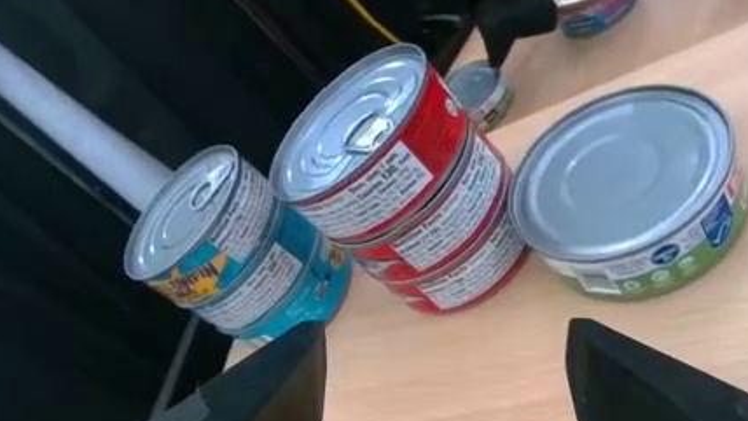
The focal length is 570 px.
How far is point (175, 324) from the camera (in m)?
1.423
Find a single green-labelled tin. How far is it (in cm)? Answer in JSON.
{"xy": [630, 193], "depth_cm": 21.0}
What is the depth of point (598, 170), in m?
0.224
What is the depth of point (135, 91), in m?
1.290
